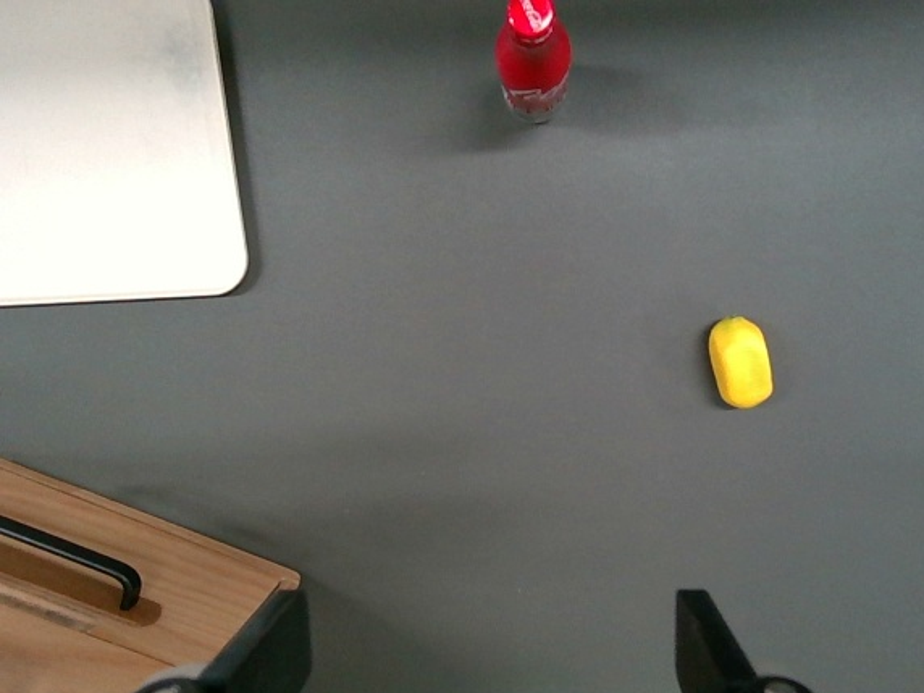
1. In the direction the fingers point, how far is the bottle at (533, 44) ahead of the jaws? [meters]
roughly 0.255 m
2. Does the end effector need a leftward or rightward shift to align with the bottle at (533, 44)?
right
